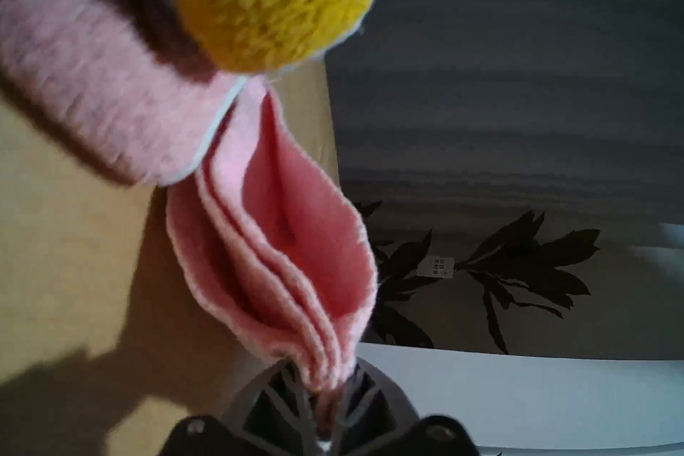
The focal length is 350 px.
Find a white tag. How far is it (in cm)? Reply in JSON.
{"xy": [436, 266], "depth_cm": 119.8}
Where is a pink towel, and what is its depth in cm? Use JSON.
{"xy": [308, 236], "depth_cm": 13.7}
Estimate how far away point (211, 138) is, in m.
0.110
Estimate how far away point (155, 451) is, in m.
0.128
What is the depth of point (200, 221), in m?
0.125
